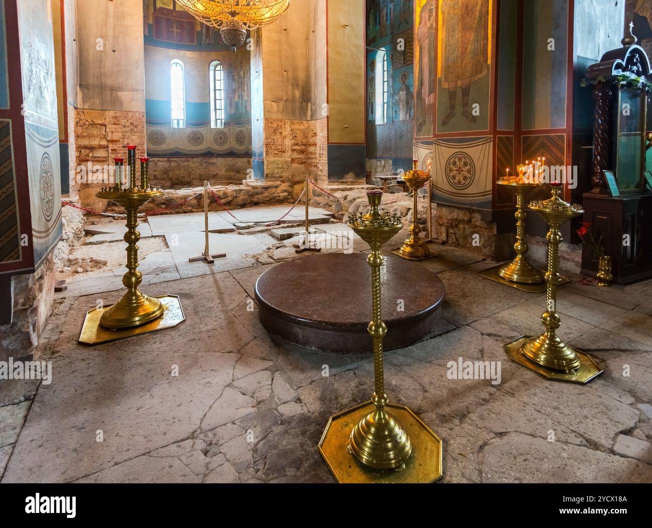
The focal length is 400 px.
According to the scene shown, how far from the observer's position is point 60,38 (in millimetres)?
8141

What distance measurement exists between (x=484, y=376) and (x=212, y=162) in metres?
18.2

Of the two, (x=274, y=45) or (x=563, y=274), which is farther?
(x=274, y=45)

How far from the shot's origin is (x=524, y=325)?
3.59 metres

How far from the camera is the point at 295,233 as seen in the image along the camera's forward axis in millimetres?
7465

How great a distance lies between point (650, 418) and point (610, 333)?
1.24 m

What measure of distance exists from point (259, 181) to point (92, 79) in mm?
4781

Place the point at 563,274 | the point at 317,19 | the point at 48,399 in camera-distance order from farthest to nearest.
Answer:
the point at 317,19 → the point at 563,274 → the point at 48,399

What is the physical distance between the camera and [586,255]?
4.86 metres

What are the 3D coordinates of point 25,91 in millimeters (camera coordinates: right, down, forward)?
(-2124, -1223, 2865)

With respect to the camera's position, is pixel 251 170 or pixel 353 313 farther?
pixel 251 170

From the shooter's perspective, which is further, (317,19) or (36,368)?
(317,19)

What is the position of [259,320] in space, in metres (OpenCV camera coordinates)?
(-0.62, 0.53, 3.76)

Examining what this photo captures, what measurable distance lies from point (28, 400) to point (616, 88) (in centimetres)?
621

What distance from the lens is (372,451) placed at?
197 centimetres

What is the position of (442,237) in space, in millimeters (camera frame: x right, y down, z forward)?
(1895, -428, 6578)

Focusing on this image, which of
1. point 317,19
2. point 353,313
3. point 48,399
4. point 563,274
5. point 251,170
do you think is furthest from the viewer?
point 251,170

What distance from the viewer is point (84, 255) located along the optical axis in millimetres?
6086

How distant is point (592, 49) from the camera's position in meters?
4.98

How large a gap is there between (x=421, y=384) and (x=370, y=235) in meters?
1.36

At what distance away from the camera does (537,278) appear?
4605 mm

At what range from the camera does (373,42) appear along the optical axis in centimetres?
1664

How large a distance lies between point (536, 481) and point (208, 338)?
8.30 feet
